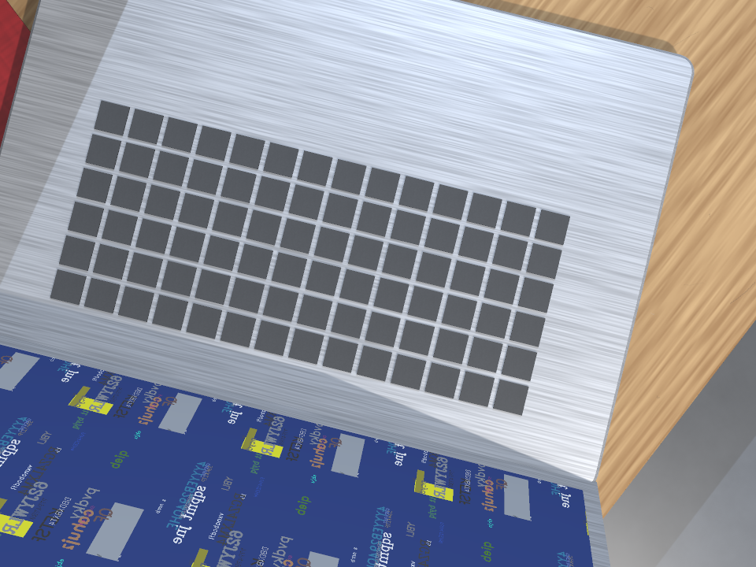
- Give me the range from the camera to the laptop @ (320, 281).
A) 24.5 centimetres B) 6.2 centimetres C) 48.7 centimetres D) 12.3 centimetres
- C)
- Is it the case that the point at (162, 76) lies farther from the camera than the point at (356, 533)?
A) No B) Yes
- B)
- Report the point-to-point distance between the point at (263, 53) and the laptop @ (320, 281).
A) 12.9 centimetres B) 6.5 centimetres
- A)
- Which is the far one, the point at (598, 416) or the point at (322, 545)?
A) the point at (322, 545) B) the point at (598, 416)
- B)
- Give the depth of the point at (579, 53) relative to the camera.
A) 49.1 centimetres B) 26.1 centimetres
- A)
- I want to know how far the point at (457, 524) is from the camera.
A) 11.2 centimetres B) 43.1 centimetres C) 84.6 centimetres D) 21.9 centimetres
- B)
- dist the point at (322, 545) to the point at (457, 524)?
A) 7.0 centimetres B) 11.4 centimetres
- A)
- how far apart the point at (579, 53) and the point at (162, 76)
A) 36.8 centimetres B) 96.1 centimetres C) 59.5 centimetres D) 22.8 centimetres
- D)
